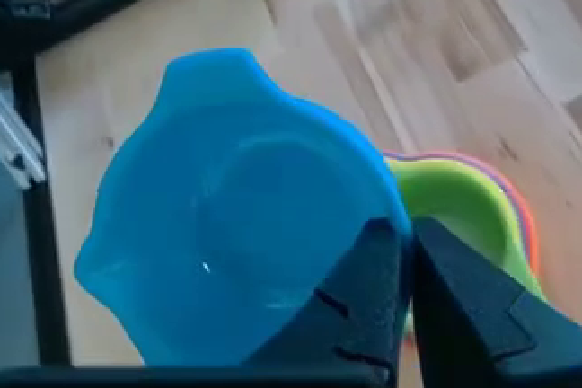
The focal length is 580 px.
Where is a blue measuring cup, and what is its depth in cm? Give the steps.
Location: (245, 185)
Endpoints: (95, 295), (335, 115)
Size in the image = sqrt((335 - 95)**2 + (295 - 115)**2) = 300 px
Real size ~ 6.0 cm
Distance from the camera = focal length * real size / size in the image = 580 * 6.0 / 300 = 11.6 cm
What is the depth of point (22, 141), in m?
0.402
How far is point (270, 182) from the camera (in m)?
0.121
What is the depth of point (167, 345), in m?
0.118
